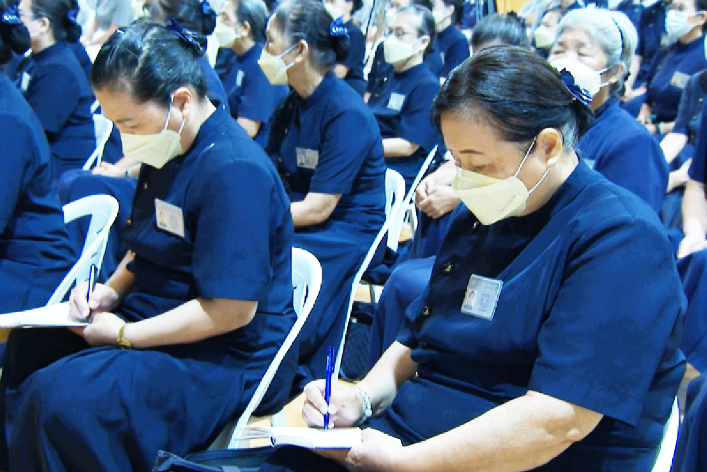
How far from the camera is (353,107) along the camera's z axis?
2.71 meters

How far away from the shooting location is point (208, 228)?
5.26ft

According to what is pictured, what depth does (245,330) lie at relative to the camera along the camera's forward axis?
1.72 metres

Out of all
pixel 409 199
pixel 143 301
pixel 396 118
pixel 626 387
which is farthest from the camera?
pixel 396 118

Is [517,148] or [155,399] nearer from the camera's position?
[517,148]

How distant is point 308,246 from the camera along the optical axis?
2.68 meters

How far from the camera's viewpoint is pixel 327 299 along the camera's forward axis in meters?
2.65

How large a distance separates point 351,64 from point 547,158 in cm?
512

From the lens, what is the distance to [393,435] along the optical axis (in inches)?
54.2

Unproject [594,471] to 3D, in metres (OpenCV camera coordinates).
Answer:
(0.38, 0.37, 1.21)

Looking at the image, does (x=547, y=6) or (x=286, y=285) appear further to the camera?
(x=547, y=6)

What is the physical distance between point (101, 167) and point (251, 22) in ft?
4.66

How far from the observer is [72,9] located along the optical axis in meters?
3.75

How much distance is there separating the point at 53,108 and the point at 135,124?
2.03m

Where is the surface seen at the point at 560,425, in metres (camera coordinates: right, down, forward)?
(0.31, 0.28, 1.13)

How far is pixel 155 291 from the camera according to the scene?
178 cm

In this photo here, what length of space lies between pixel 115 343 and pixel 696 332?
5.61 ft

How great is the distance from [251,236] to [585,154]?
4.07 feet

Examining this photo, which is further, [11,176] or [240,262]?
[11,176]

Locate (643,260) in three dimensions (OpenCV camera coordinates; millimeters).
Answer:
(426, 36, 1121)

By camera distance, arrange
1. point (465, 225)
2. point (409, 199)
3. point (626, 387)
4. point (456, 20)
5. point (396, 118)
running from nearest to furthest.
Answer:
point (626, 387) < point (465, 225) < point (409, 199) < point (396, 118) < point (456, 20)

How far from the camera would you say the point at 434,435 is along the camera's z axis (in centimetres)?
130

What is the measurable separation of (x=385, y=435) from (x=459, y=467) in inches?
5.5
